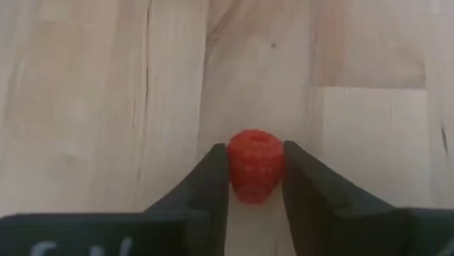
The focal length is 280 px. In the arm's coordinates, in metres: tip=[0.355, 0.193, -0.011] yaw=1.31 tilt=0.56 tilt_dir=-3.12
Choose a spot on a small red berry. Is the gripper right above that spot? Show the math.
Small red berry: pixel (256, 162)
Spot straight below the gripper: (256, 152)
Offset right in the picture ≈ 0.001 m
Offset up in the picture ≈ -0.004 m
Picture right, in the arm's axes = (cos(yaw), sin(yaw)) = (cos(1.31), sin(1.31)) = (0.258, 0.966)
Picture up, in the arm's axes = (-sin(yaw), cos(yaw)) = (-0.966, 0.258)
Move = offset right * picture right + offset up * picture up = 0.001 * (0.258, 0.966) + (-0.004) * (-0.966, 0.258) = (0.004, 0.000) m
Target = tip + move = (0.355, 0.193) + (0.004, 0.000) = (0.359, 0.193) m
Length of the move = sqrt(0.004^2 + 0.000^2) = 0.004 m
Lined up (within 0.02 m)? 0.004 < 0.02, so yes
